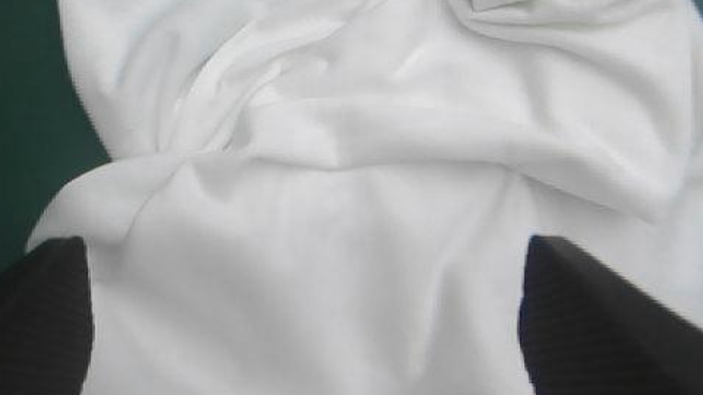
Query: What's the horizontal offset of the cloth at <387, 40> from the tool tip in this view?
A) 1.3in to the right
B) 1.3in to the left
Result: A)
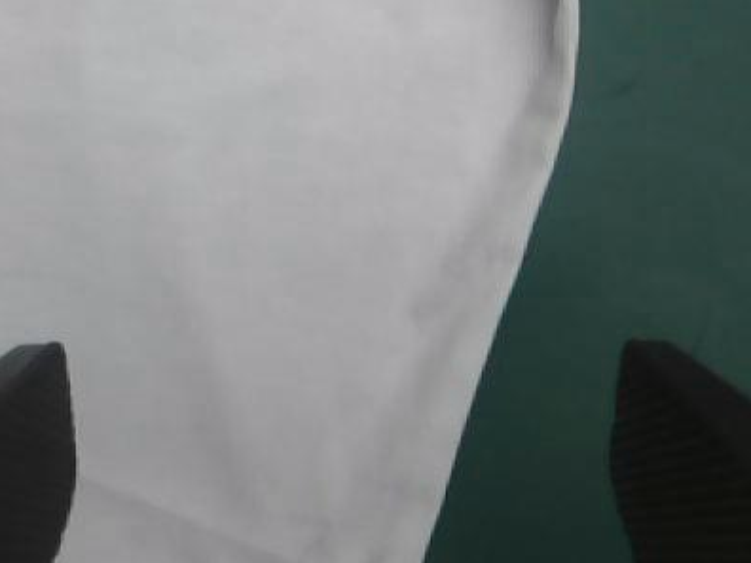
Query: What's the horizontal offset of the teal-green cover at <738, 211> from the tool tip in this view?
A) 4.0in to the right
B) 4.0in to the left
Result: A)
